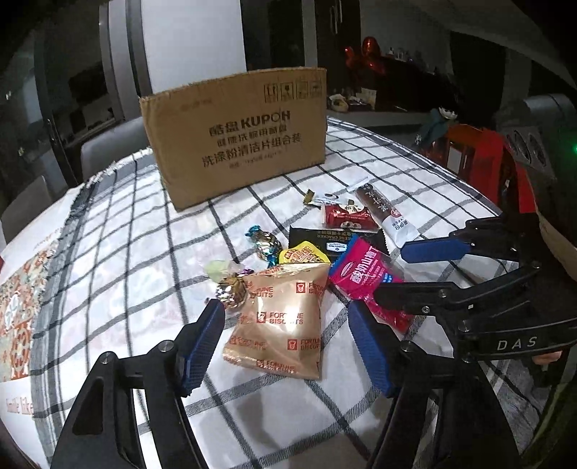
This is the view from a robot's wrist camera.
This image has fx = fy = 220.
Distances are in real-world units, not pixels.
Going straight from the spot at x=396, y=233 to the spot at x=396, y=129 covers 3182 mm.
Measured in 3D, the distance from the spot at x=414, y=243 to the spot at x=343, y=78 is 2764 mm.
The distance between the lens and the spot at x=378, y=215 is 225 mm.
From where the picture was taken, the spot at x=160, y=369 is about 61 mm away.
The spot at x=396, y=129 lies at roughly 2533 mm from the camera.
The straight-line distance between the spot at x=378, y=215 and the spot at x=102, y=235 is 377 mm.
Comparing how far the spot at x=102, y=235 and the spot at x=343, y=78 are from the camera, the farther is the spot at x=343, y=78.
